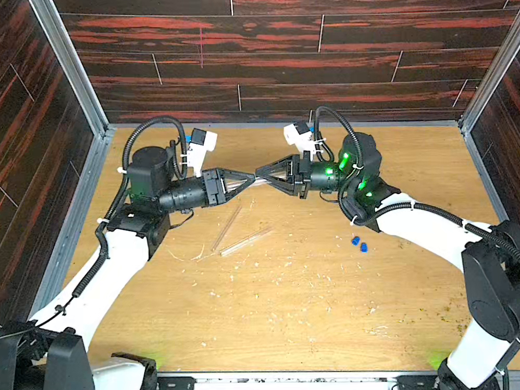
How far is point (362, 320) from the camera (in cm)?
84.9
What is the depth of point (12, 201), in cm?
83.9
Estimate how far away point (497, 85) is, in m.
1.10
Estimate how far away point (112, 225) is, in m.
0.59
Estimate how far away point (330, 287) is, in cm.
89.3
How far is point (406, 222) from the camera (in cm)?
59.2
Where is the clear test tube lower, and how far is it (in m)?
(265, 233), 0.978 m
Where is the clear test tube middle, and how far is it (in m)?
(236, 214), 1.010 m
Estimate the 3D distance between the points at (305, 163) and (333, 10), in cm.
45.3
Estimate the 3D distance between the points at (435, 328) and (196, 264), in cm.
56.2
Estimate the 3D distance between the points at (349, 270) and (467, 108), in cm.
67.5
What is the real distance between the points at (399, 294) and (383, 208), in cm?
36.1
